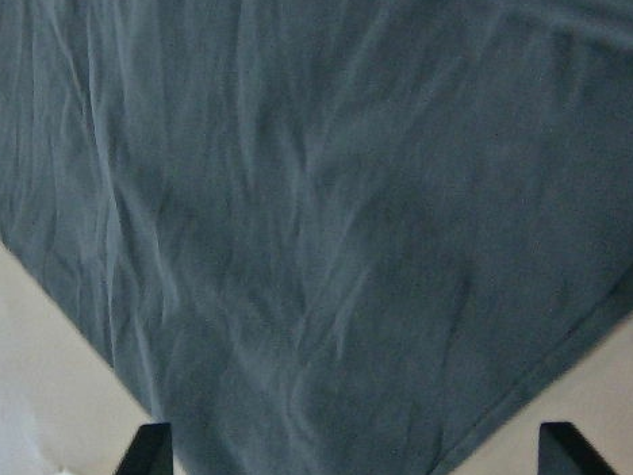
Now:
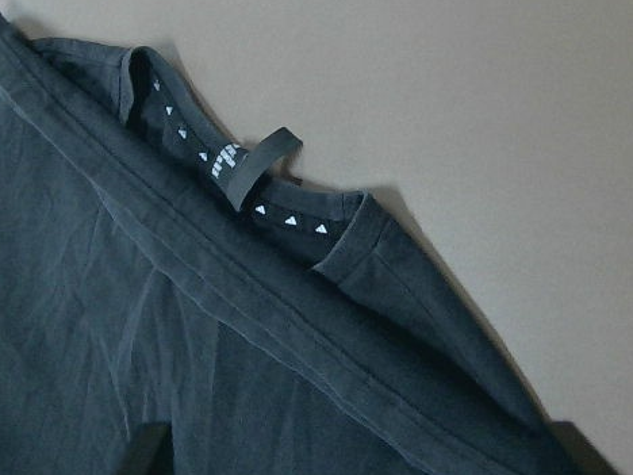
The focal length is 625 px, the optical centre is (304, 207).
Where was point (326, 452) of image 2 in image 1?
[297, 8]
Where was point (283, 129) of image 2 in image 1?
out of view
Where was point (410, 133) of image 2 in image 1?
out of view
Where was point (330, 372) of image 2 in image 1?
out of view
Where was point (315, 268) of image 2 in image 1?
out of view
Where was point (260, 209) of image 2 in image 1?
out of view
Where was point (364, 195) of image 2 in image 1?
out of view
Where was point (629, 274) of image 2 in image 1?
out of view
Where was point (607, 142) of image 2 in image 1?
out of view
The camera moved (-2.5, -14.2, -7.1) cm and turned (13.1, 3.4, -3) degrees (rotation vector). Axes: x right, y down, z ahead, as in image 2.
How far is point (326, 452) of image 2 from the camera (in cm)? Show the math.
Match in image 1: (297, 8)
Lens distortion: small
With the camera's turn undone = (297, 8) rotated by (-13.1, -3.4, 3) degrees = (267, 156)
Disparity in y = 156 - 452 = -296 px
Pixels from centre = 156 - 207 = -51 px
Depth = (focal length × move down - pixels from centre × move ahead) / disparity = (625 × (-14.2) - (-51) × (-7.1)) / (-296) = (-8875 - 362.1) / (-296) = -9237.1 / (-296) = 31.2 cm
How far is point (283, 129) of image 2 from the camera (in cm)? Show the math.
Match in image 1: out of view, so can't triangulate
Estimated depth ≈ 34.5 cm
